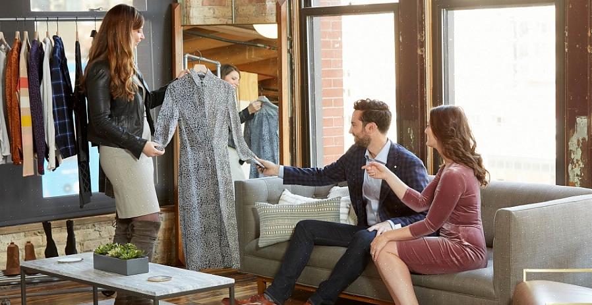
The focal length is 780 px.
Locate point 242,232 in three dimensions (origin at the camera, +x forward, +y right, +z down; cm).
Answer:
(452, -31, 46)

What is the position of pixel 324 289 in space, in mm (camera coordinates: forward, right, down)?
(3789, 139, 662)

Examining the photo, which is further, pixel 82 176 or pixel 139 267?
pixel 82 176

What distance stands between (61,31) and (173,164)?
1.20m

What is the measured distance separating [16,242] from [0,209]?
230 mm

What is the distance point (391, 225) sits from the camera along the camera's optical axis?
3.84 metres

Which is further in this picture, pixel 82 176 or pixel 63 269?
pixel 82 176

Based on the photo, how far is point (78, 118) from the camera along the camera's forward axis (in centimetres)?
457

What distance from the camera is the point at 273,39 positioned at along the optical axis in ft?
17.8

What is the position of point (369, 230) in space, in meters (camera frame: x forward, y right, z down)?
(3.82, 0.36, 0.38)

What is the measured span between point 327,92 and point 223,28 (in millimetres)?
836

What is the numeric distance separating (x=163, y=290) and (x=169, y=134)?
6.69ft

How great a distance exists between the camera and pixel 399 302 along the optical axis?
3.45 m

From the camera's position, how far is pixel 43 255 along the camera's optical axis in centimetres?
512

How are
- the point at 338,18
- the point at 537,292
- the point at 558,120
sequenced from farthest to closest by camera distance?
the point at 338,18 > the point at 558,120 > the point at 537,292

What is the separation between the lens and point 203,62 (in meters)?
5.44

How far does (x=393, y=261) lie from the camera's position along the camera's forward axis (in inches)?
138

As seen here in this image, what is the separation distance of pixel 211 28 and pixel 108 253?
2.38m

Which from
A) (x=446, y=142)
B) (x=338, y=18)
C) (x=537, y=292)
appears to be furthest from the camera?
(x=338, y=18)

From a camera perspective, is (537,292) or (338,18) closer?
(537,292)

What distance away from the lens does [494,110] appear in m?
4.48

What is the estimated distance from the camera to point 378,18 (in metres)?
5.02

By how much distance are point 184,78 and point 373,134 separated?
1.48 metres
